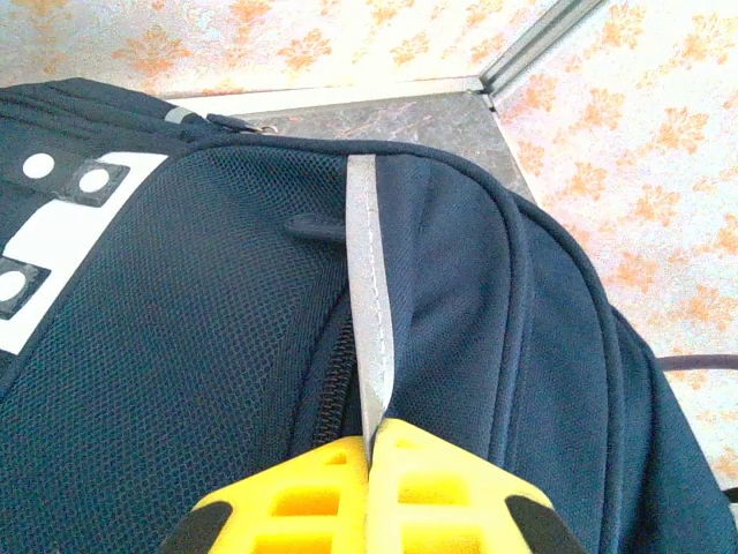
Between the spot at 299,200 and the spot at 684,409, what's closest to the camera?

The spot at 299,200.

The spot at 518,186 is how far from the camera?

598 mm.

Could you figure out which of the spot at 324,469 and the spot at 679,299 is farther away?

The spot at 679,299.

